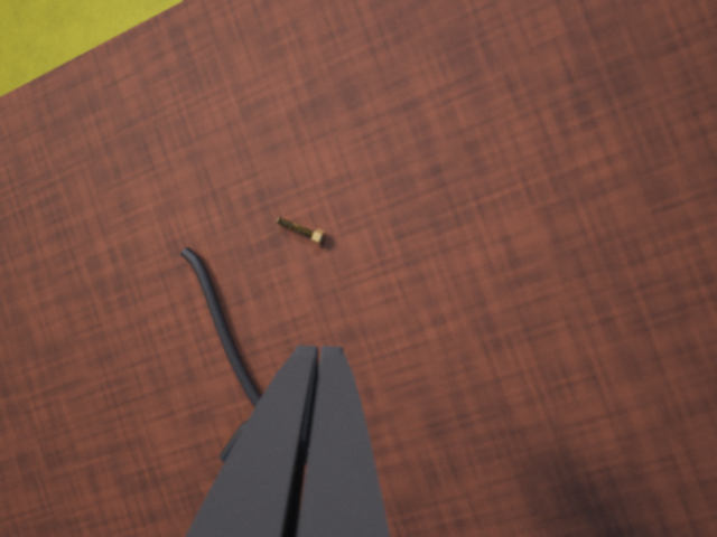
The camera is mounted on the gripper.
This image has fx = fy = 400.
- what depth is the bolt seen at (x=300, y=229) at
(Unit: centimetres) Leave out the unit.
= 22.7
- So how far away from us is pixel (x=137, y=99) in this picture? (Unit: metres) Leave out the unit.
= 0.249
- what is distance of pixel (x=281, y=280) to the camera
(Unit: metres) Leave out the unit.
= 0.236
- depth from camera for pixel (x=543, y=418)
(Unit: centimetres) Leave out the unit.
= 21.4
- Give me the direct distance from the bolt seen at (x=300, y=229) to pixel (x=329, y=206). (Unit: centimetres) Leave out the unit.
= 2.2
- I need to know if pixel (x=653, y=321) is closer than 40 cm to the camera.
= Yes.
